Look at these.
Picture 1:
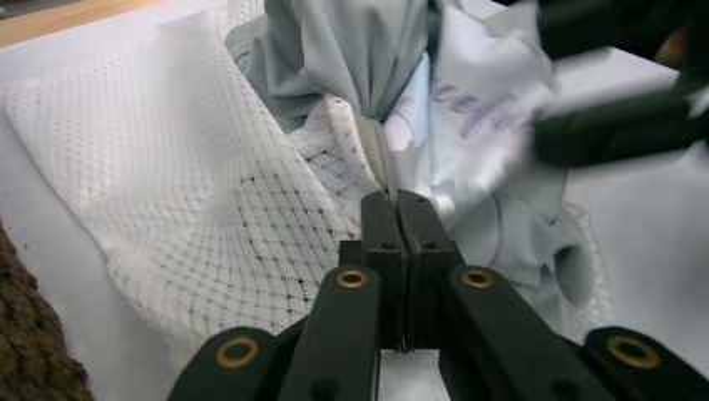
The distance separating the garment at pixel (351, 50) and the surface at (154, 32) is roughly 22.7 centimetres.
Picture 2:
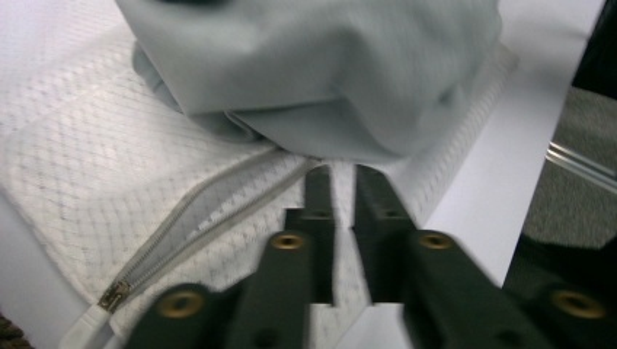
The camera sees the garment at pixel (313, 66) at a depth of 12.8 centimetres.
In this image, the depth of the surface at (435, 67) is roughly 13.6 centimetres.
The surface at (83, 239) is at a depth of 13.7 centimetres.
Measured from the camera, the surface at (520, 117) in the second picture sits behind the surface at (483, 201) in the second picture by 3.3 centimetres.
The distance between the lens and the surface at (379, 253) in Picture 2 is 7.6 centimetres.
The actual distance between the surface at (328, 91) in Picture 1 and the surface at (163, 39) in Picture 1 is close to 20.7 centimetres.
